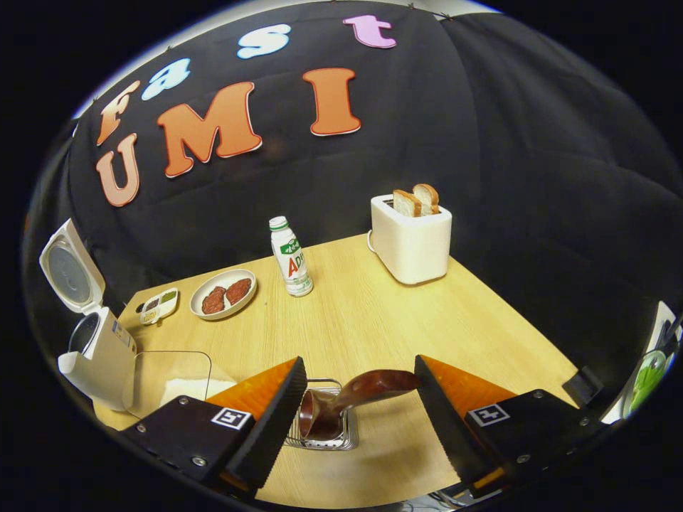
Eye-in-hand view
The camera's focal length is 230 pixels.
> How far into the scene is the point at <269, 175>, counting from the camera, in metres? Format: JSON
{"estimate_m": 0.599}
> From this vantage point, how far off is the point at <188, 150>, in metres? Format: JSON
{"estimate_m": 0.503}
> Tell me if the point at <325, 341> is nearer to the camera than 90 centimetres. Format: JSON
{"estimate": true}
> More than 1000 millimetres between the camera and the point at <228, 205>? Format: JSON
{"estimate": false}
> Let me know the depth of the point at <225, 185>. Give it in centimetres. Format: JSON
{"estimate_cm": 59.0}
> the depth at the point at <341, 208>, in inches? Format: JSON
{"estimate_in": 27.1}
